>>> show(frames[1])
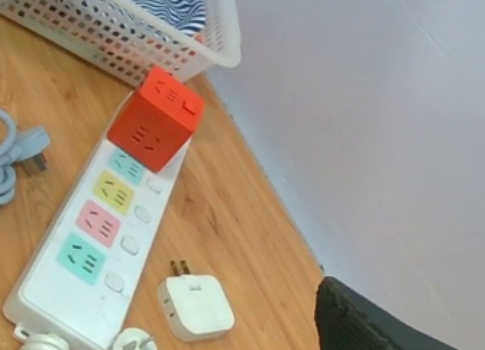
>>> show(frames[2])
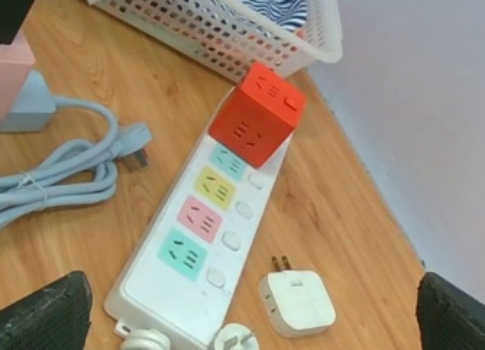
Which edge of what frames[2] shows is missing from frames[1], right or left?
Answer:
left
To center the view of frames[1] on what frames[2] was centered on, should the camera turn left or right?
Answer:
left
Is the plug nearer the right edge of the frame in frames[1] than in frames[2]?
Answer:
no
